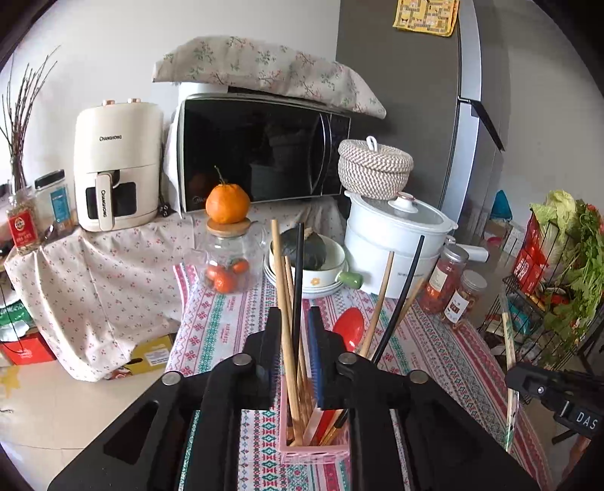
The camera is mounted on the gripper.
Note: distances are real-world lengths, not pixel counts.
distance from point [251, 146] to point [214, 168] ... 9.6 cm
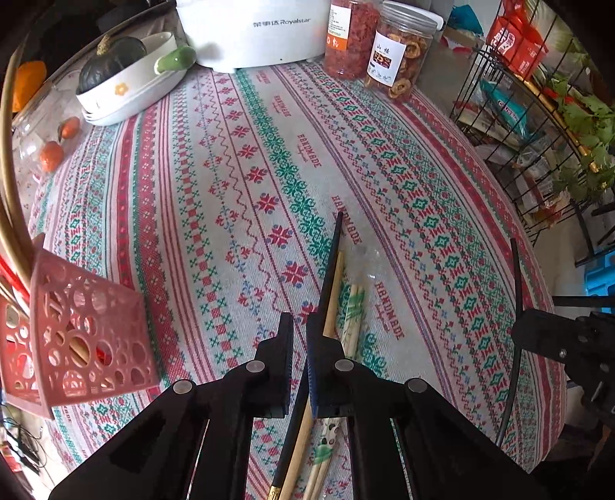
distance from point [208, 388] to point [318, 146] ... 19.3 cm
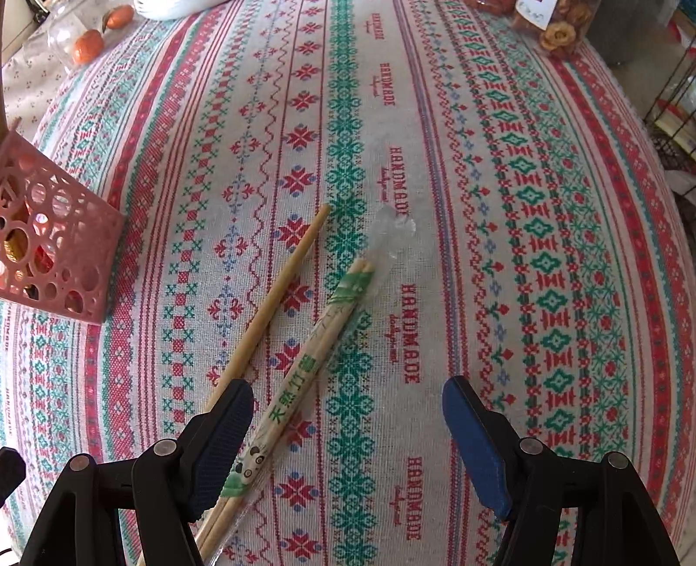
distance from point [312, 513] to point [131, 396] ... 10.8 cm
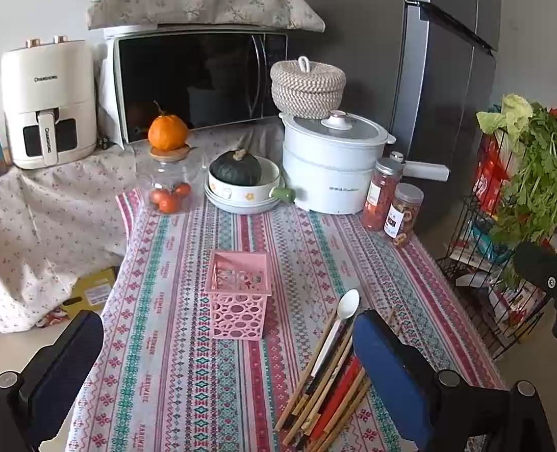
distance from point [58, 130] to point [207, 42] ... 40.2 cm
